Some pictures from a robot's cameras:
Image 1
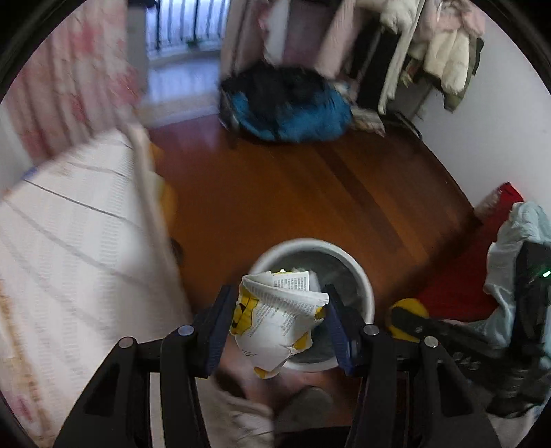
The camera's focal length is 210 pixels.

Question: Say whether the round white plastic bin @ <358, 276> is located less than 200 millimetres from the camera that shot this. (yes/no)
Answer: no

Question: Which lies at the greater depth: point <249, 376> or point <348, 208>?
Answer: point <348, 208>

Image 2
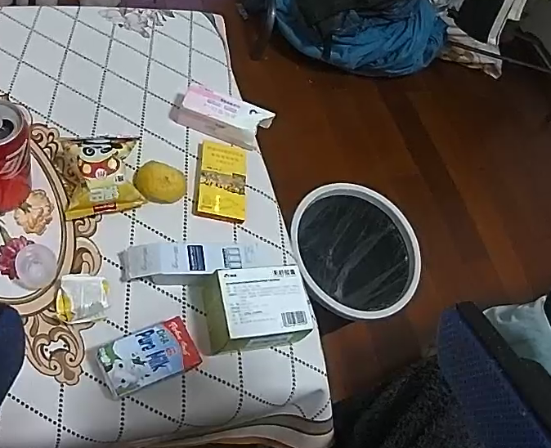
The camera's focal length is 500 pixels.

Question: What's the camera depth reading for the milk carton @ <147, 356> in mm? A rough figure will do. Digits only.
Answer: 432

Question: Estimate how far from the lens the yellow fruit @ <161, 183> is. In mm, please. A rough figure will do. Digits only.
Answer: 528

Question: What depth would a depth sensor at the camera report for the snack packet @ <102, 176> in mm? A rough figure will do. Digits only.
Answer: 487

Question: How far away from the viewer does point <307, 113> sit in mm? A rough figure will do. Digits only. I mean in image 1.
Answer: 822

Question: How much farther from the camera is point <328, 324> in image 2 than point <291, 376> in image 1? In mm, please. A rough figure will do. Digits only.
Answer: 360

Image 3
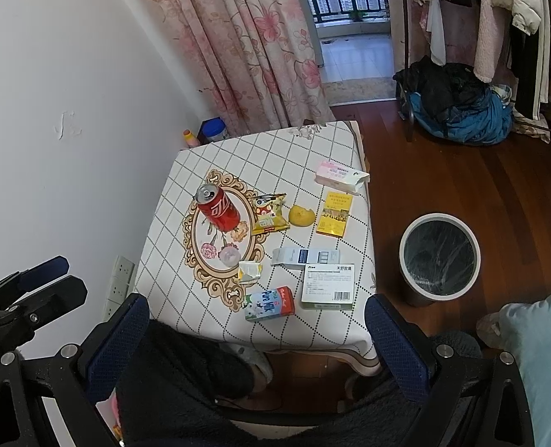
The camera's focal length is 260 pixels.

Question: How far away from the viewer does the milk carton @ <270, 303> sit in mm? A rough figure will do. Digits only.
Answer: 447

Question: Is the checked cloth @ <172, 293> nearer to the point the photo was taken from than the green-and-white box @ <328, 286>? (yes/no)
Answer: no

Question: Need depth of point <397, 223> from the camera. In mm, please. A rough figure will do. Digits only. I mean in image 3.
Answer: 948

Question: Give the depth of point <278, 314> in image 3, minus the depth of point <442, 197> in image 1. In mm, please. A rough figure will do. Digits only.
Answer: -698

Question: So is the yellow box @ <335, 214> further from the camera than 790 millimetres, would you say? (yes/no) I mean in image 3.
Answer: no

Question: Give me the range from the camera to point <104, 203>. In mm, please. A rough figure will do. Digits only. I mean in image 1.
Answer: 195

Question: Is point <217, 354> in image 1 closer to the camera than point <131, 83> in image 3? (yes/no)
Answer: yes

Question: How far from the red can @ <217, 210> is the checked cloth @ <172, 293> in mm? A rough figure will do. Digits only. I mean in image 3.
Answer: 228

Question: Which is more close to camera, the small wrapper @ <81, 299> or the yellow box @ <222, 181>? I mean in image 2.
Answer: small wrapper

